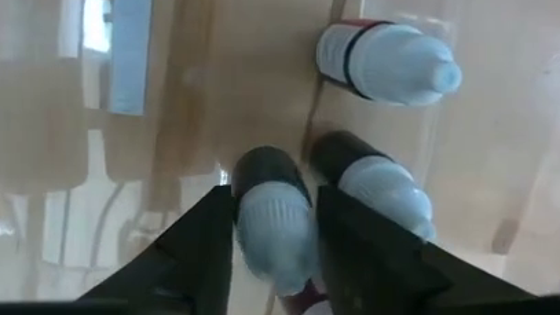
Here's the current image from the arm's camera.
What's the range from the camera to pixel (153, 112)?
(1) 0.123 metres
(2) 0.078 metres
1
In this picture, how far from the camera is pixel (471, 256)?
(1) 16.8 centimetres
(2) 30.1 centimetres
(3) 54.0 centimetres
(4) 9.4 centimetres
1
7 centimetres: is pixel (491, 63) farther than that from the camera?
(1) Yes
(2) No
1
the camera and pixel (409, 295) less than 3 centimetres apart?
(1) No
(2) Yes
1
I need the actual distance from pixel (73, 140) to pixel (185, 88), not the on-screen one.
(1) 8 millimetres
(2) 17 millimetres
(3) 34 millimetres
3
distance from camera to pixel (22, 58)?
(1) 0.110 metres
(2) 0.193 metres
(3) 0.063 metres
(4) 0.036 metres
1
